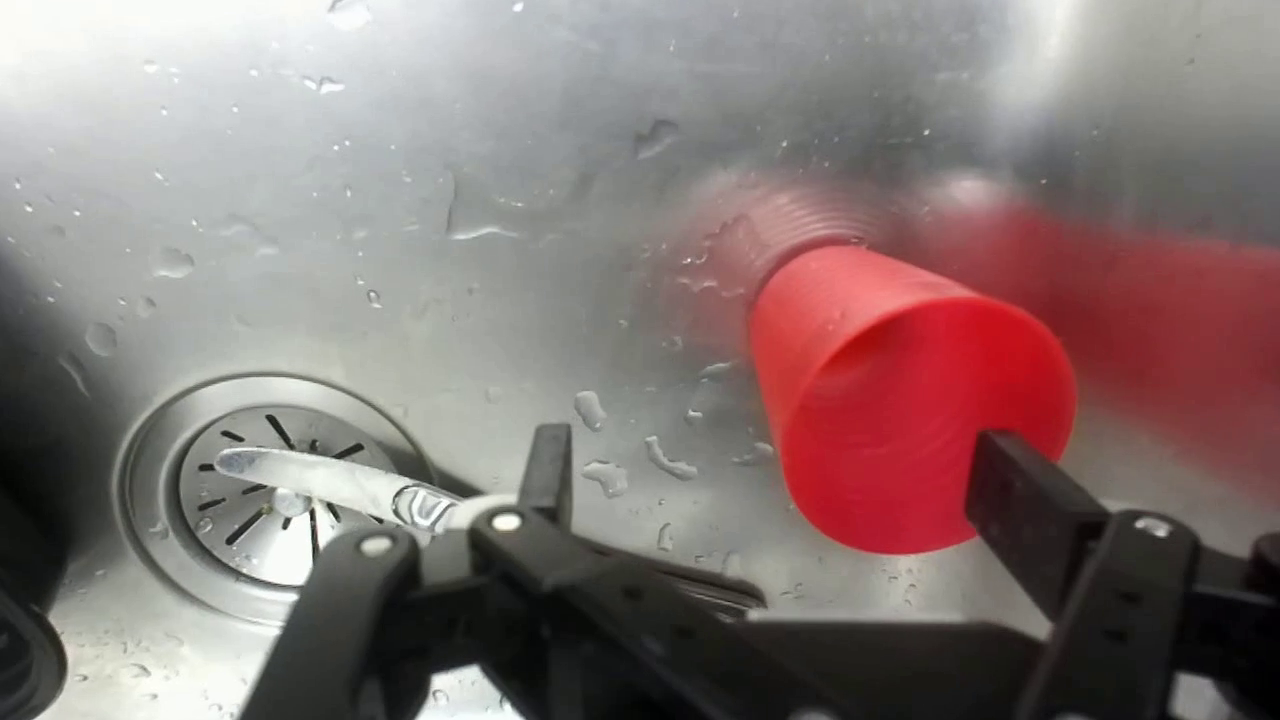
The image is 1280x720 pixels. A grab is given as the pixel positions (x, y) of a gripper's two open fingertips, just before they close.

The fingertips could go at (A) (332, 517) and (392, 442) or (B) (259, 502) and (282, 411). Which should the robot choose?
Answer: A

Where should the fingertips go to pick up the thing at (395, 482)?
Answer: [[340, 521], [362, 432]]

